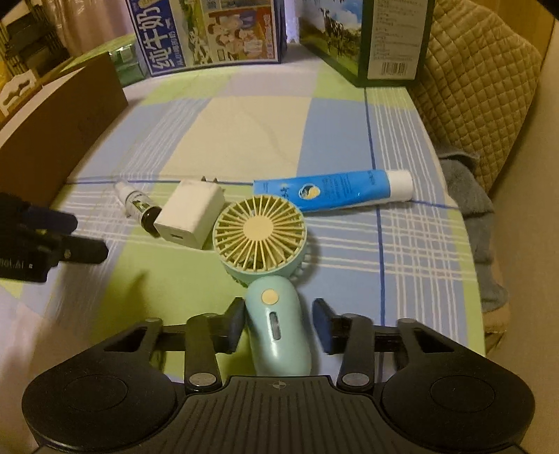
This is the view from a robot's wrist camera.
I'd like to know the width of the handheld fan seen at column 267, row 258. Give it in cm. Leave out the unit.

5.5

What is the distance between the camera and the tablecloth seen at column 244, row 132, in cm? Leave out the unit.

28.2

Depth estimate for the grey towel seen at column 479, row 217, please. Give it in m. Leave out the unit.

0.462

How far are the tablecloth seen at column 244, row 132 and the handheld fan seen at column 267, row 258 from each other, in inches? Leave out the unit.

7.7

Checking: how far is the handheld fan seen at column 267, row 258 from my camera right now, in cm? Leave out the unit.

14.5

